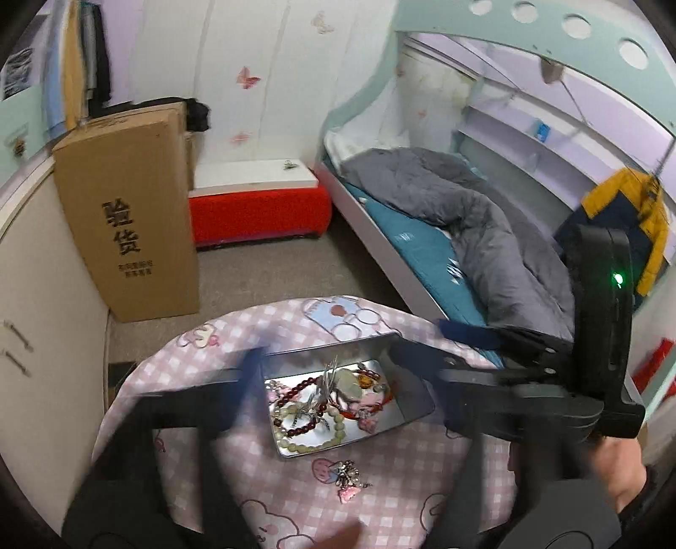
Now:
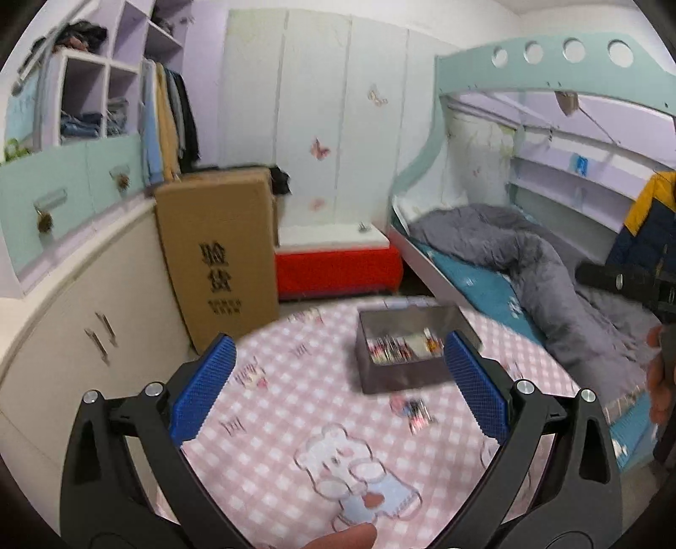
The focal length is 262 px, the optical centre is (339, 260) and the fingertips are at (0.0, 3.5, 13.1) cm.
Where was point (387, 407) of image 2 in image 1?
[309, 473]
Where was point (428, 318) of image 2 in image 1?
[357, 349]
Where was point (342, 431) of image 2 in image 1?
[261, 507]
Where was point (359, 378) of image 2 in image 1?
[271, 440]
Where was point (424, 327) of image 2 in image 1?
[353, 358]
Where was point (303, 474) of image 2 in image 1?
out of view
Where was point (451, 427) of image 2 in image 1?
[387, 491]
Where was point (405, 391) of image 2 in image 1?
[330, 449]
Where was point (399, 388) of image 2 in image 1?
[323, 453]
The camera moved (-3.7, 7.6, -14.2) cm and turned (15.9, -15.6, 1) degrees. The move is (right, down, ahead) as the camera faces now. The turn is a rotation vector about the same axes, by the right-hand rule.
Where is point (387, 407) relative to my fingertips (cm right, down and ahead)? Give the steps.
In image 1: (309, 473)
Lens distortion: too large to triangulate
Depth by eye ≈ 26.6 cm
Right of the camera ≈ 5.5 cm
Down from the camera ≈ 17.1 cm
Offset = (right, down, depth) − fingertips = (5.5, 17.1, 26.6) − (0.0, 3.5, 13.1) = (5.5, 13.6, 13.5) cm
Between the fingers? no
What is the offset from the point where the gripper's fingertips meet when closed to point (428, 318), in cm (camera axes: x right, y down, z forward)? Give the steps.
In image 1: (357, 349)
Lens distortion: small
With the camera's turn undone = (357, 349) rotated by (-15.9, 15.6, -1) degrees = (444, 450)
Shift in y = 450 − 318 = 132 px
Pixels from centre = 450 − 260 = 190 px
Depth = (focal length × move down − pixels from centre × move ahead) ÷ shift = (262 × 7.6 − 190 × (-14.2)) ÷ 132 = (1991.2 − (-2698)) ÷ 132 = 4689.2 ÷ 132 = 35.5 cm
Right of the camera ≈ 12.7 cm
Down from the camera ≈ 8.3 cm
Offset = (right, down, depth) − fingertips = (12.7, 8.3, 35.5) − (0.0, 3.5, 13.1) = (12.7, 4.8, 22.4) cm
Between the fingers? no
